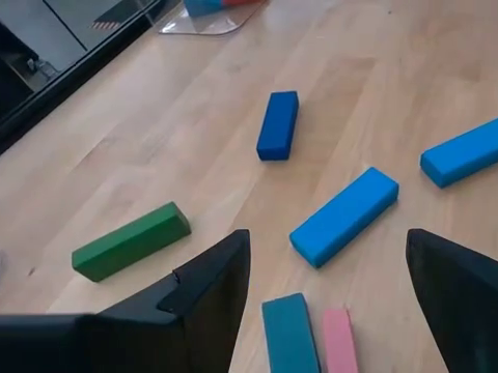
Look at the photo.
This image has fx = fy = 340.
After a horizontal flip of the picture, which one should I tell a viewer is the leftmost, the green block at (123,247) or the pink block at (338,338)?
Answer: the pink block
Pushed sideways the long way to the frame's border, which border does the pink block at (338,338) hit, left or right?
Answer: left
